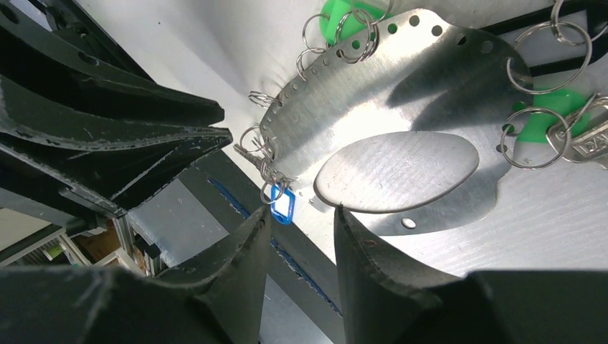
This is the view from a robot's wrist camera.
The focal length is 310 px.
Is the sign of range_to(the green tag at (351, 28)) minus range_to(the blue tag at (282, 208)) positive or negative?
negative
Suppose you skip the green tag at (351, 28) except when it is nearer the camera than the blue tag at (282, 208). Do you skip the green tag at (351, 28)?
no
